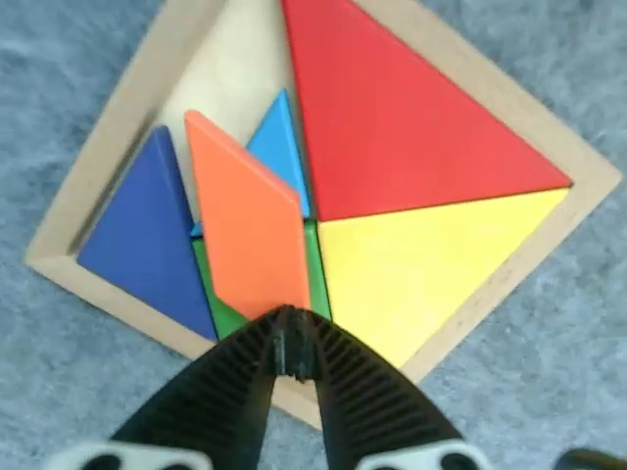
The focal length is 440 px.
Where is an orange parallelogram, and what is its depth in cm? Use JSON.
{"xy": [250, 225], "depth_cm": 11.8}
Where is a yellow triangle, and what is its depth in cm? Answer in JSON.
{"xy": [421, 265], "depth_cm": 12.6}
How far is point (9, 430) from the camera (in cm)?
16.1
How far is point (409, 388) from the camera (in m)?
0.093
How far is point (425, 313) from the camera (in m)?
0.131
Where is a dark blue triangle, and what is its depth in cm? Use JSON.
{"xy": [148, 236], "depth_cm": 12.5}
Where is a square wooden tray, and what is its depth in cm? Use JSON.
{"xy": [106, 130], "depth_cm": 11.6}
